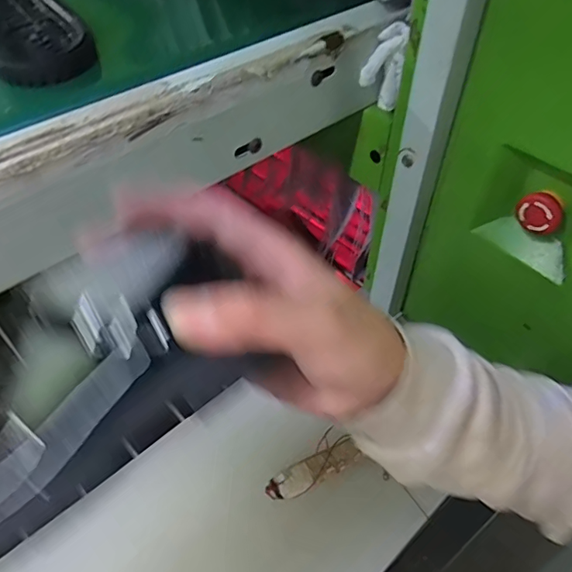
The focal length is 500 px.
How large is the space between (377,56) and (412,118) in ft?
0.240

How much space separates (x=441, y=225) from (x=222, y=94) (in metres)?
0.256

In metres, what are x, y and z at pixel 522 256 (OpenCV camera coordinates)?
(0.221, -0.027, 0.469)

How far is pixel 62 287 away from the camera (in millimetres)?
275

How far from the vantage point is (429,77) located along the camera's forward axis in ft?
1.319

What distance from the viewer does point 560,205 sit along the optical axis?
42.5 cm

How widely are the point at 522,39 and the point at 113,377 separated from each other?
1.586ft

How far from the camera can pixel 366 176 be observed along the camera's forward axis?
554 mm

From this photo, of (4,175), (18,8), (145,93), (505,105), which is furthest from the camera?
(505,105)

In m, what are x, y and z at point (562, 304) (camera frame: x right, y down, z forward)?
(0.252, 0.017, 0.458)

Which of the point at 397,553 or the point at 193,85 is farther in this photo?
the point at 397,553

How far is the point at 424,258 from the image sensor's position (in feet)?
1.782

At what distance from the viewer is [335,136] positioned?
557 mm

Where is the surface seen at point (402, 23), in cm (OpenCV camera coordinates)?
(10.4, -23.4, 44.7)

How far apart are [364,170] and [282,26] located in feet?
0.680

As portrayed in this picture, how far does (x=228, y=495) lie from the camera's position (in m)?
0.508

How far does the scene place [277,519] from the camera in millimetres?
499

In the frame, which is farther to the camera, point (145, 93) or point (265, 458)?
point (265, 458)

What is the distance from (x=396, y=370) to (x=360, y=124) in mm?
337

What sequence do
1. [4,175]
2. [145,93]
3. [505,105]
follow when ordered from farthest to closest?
[505,105] > [145,93] > [4,175]

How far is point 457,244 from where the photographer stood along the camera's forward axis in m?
0.504

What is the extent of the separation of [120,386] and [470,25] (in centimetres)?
35.0
